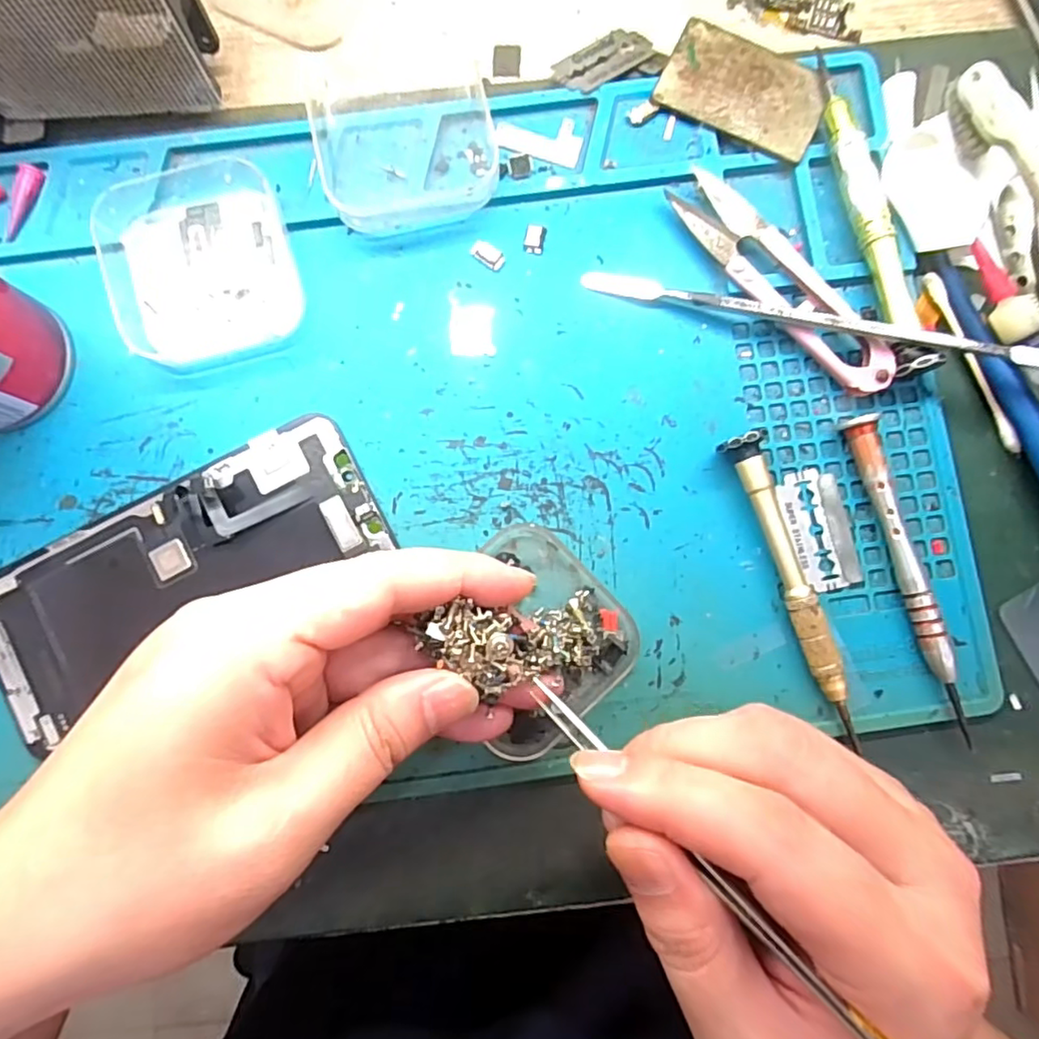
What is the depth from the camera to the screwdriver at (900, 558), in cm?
20.7
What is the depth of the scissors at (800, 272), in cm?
21.7
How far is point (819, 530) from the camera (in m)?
0.210
